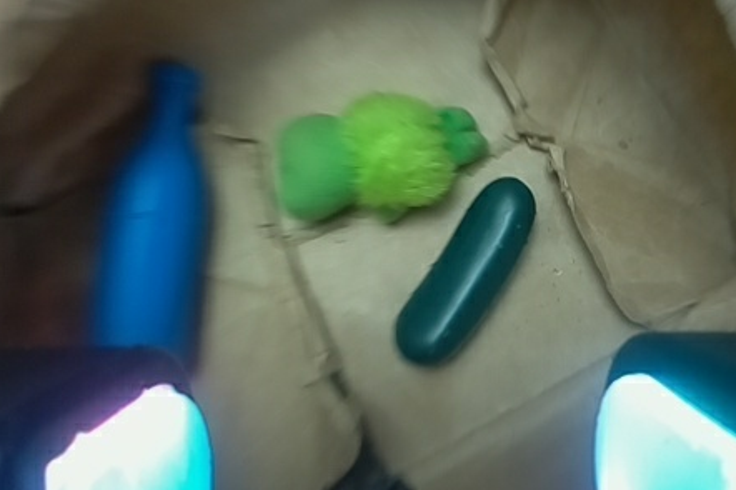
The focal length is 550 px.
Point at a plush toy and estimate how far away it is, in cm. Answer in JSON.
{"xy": [387, 157], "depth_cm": 18.3}
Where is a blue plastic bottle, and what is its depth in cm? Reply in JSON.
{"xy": [154, 242], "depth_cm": 18.5}
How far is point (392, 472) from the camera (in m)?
0.192
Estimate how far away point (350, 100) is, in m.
0.217
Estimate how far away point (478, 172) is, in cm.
21.0
